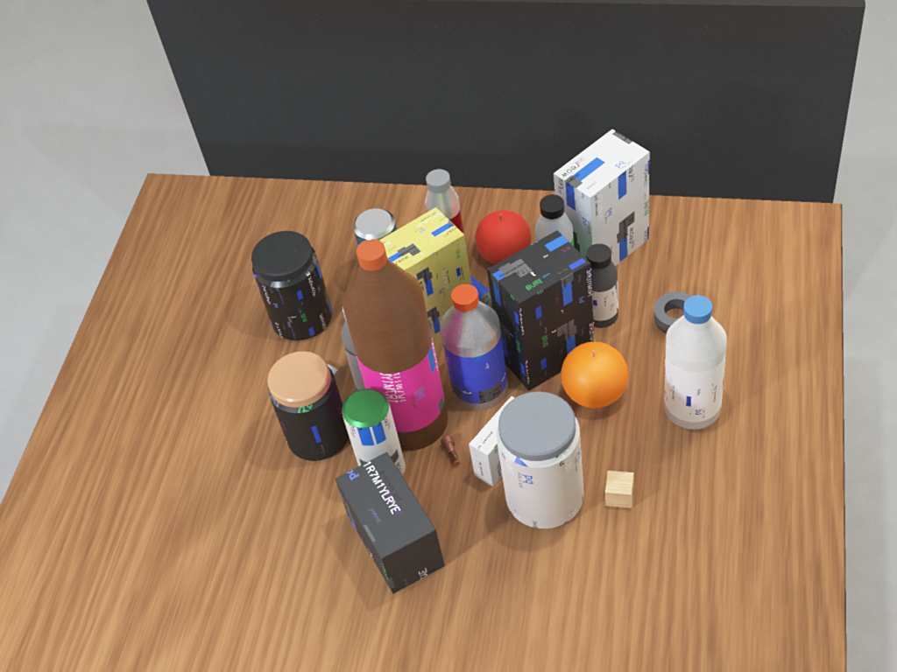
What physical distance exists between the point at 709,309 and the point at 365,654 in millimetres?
526

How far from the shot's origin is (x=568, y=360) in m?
1.529

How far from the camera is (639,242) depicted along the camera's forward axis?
1702 millimetres

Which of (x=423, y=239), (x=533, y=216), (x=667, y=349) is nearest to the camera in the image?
(x=667, y=349)

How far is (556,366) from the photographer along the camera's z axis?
5.182 feet

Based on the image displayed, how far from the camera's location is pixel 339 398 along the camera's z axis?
1513mm

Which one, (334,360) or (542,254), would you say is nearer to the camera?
(542,254)

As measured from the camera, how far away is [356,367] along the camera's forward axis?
1552 millimetres

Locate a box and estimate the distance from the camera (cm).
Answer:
[607,195], 157.9 cm

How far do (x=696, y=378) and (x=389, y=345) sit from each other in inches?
13.67

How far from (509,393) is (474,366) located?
10.0cm

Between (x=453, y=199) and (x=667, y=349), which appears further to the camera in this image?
(x=453, y=199)

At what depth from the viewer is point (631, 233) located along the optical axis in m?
1.672

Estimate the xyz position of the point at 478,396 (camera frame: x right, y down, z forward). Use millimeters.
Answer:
(36, 73, 1550)

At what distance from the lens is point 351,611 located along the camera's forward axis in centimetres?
142.5

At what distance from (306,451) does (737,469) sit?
1.651 ft

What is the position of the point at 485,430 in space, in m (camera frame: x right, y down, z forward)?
(0.042, 0.107, 1.472)

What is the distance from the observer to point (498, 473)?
59.05 inches
